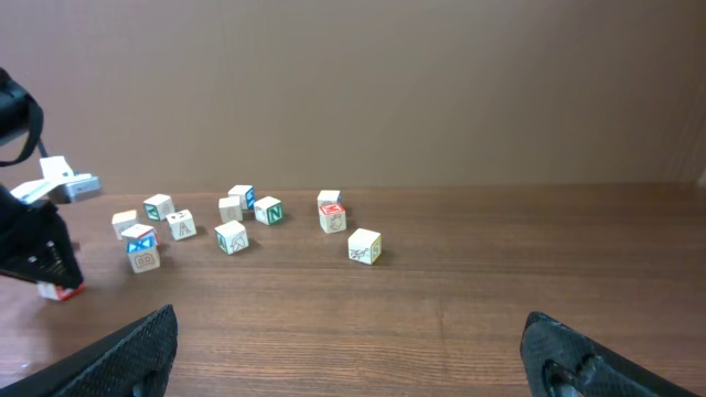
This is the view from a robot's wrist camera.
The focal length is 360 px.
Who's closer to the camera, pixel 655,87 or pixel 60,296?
Pixel 60,296

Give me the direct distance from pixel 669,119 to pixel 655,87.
Approx. 62 mm

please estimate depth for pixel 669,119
Approx. 563 mm

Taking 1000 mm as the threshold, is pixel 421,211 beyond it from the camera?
No

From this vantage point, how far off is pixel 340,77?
Approx. 561 mm

